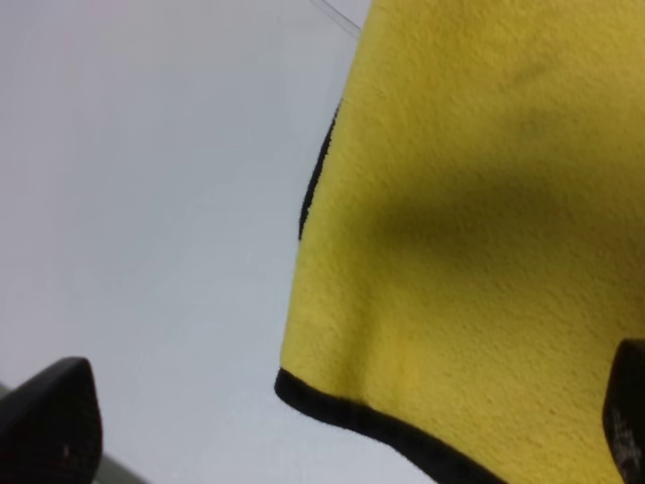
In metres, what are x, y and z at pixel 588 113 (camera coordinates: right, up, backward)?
(0.073, 0.034, -0.171)

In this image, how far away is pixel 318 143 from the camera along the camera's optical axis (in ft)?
0.73

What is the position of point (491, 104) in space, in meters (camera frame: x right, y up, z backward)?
(0.050, 0.039, -0.181)

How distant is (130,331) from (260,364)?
0.224ft

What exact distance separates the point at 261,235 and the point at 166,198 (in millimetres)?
49

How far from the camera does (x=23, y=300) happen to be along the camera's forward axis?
302 millimetres

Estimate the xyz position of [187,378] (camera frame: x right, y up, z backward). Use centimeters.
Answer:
(-5.6, -5.9, -25.8)

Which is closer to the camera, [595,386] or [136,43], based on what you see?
[595,386]

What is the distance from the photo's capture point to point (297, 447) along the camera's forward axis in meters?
0.23

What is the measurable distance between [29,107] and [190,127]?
0.09 metres

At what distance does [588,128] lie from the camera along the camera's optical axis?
0.17 m

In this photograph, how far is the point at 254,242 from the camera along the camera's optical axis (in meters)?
0.24

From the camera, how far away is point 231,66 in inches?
9.45

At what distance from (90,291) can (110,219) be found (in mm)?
36

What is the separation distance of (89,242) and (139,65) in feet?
0.27

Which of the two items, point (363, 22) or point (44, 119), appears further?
point (44, 119)

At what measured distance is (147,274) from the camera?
26.6 centimetres

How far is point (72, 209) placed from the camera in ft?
0.93

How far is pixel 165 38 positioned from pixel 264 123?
0.198 ft

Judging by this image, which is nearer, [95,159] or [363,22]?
[363,22]

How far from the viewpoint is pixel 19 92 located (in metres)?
0.29
